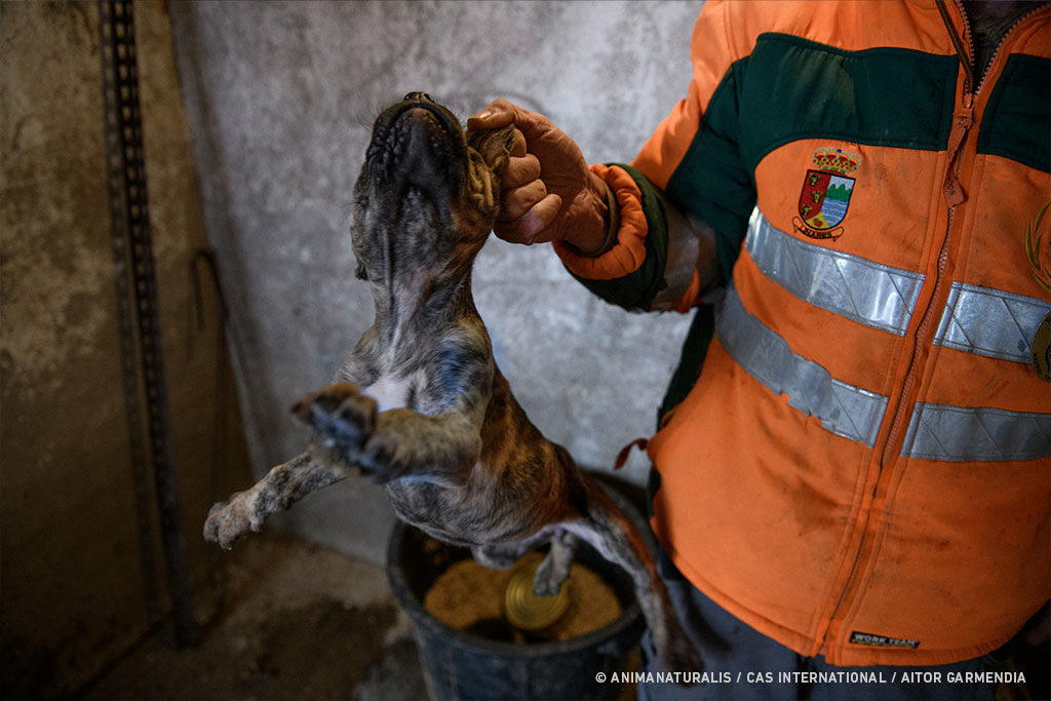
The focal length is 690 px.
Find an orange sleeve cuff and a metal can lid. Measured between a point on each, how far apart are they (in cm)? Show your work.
Orange sleeve cuff: pixel (625, 233), depth ≈ 72.0 cm
Metal can lid: pixel (531, 602), depth ≈ 119.1 cm
Difference across the image ≈ 56.4 cm
Depth difference = 119.1 - 72.0 = 47.1 cm
Total distance = √(difference across the image² + depth difference²) = √(56.4² + 47.1²) = 73.5 cm
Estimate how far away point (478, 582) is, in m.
1.353
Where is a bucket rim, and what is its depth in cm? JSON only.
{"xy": [490, 644], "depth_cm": 105.8}
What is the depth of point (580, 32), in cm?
98.2
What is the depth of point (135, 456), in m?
1.320
